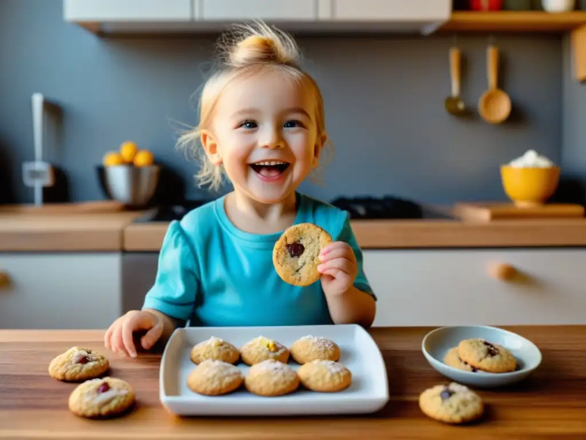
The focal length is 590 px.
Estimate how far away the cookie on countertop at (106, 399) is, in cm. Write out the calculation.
Edge pixels: (68, 403), (134, 392)
Actual size ~ 7.1 cm
Size in pixels = sqrt((134 - 68)**2 + (403 - 392)**2) = 67 px
Distance = focal length * actual size / size in pixels = 590 * 7.1 / 67 = 62.5 cm
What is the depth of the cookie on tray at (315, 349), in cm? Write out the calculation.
Edge pixels: (289, 351), (339, 348)
Actual size ~ 6.6 cm
Size in pixels = sqrt((339 - 289)**2 + (351 - 348)**2) = 50 px
Distance = focal length * actual size / size in pixels = 590 * 6.6 / 50 = 77.9 cm
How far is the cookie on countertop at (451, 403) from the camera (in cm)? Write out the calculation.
Edge pixels: (420, 409), (481, 398)
Actual size ~ 6.4 cm
Size in pixels = sqrt((481 - 420)**2 + (409 - 398)**2) = 62 px
Distance = focal length * actual size / size in pixels = 590 * 6.4 / 62 = 60.9 cm
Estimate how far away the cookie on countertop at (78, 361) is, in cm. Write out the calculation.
Edge pixels: (48, 365), (109, 365)
Actual size ~ 7.5 cm
Size in pixels = 109 - 48 = 61 px
Distance = focal length * actual size / size in pixels = 590 * 7.5 / 61 = 72.5 cm
